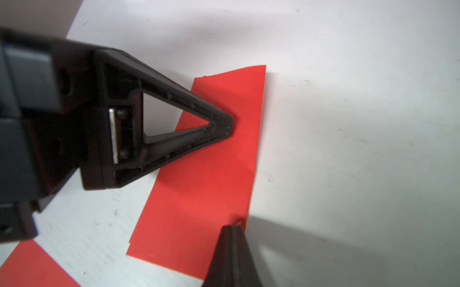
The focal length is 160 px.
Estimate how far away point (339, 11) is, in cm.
17.3
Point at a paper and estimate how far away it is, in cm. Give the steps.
Location: (200, 194)
Edges: (172, 269), (254, 66)
Apparent span = √((254 - 172)² + (269 - 66)²) = 219 px
True span ≈ 15.6 cm
Depth = focal length · true span / apparent span = 160 · 15.6 / 219 = 11.4 cm
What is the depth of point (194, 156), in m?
0.122
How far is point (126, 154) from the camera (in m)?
0.086
